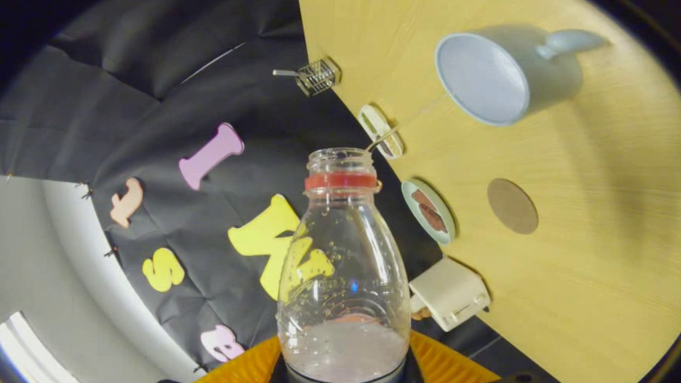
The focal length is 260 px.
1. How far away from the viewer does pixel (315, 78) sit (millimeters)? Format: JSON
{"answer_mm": 595}
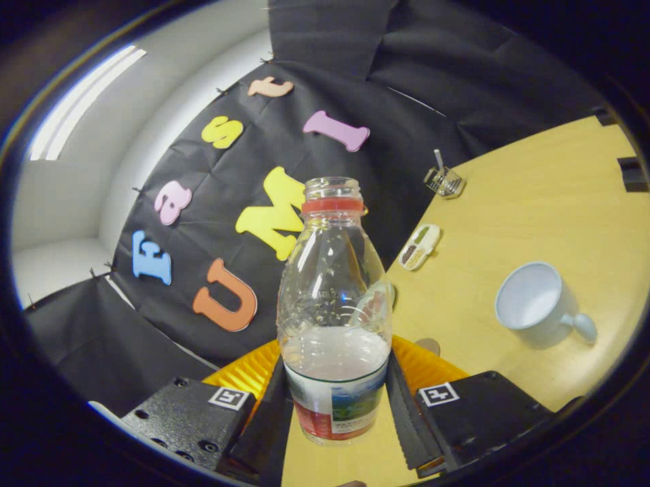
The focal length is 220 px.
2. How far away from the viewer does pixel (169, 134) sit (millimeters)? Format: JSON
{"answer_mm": 986}
